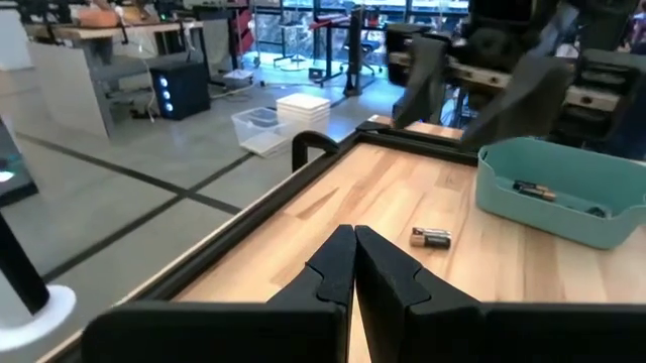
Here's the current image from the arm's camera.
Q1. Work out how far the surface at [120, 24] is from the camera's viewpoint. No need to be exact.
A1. 2.71 metres

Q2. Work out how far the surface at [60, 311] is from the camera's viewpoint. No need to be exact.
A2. 1.30 metres

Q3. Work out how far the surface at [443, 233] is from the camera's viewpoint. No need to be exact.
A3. 0.41 metres

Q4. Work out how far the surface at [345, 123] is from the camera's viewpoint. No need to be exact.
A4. 3.21 metres

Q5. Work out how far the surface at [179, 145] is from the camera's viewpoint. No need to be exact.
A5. 2.73 metres

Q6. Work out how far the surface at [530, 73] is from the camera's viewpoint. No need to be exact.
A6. 0.21 metres

